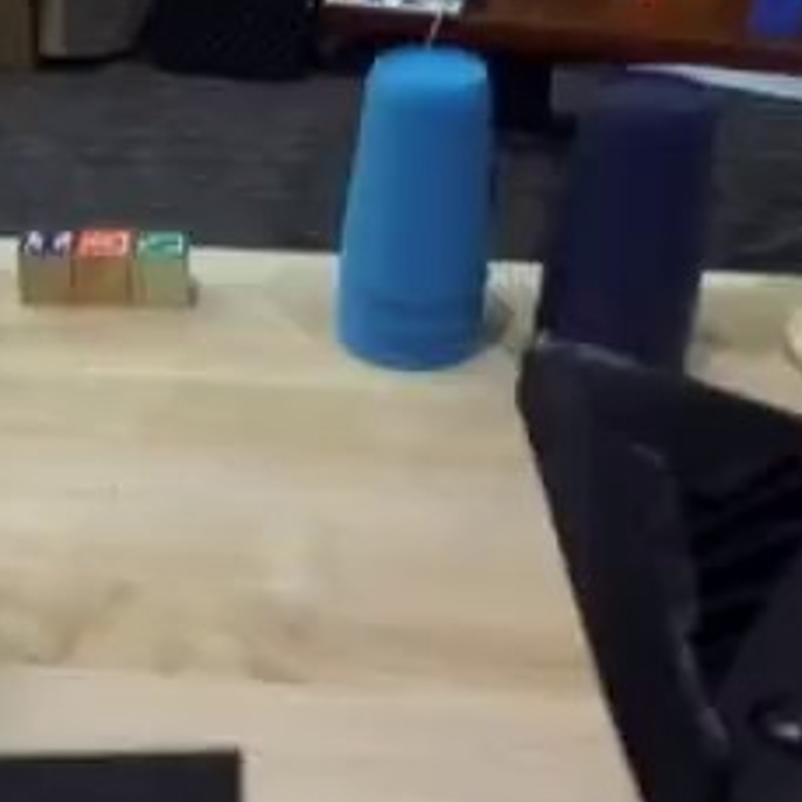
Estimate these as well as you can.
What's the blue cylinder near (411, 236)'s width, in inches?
2.6 in.
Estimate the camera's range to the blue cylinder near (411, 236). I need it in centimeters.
59.3 cm.
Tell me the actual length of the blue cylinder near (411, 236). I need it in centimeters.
15.2 cm.
